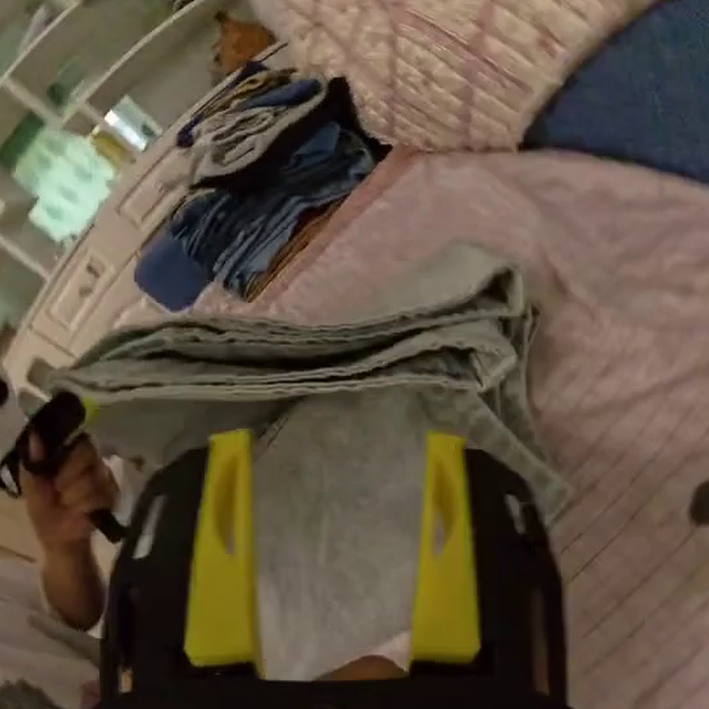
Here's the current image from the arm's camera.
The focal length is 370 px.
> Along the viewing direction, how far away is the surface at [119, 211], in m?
About 1.421 meters from the camera.
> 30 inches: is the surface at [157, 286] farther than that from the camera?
yes
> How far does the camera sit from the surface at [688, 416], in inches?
Close to 8.4 inches.
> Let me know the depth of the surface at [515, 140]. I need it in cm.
The surface at [515, 140] sits about 51.5 centimeters away.
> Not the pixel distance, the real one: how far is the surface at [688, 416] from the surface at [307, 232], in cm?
Around 85.9 centimeters.
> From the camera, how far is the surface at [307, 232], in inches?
It's roughly 35.9 inches from the lens.
